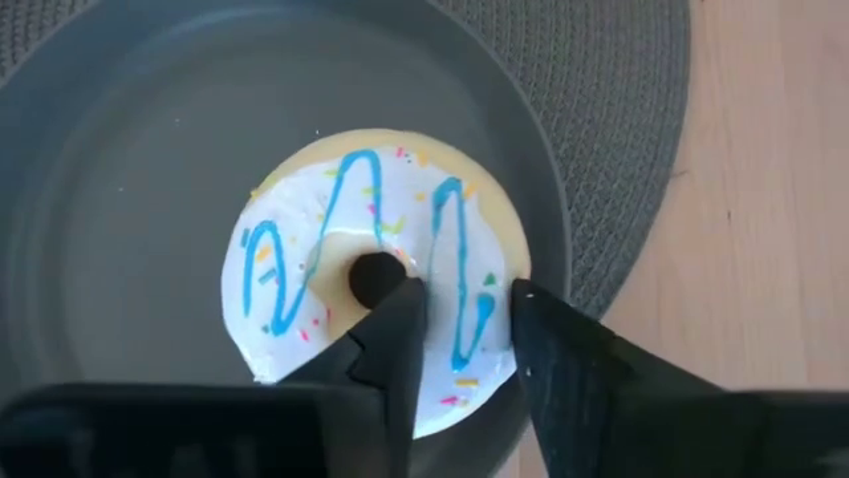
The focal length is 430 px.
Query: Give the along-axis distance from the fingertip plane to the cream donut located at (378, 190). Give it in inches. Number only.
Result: 0.4
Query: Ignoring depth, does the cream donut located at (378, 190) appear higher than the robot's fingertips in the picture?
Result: yes
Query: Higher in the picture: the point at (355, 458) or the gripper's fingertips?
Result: the gripper's fingertips
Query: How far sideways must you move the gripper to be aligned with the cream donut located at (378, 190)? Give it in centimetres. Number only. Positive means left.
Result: +2.2
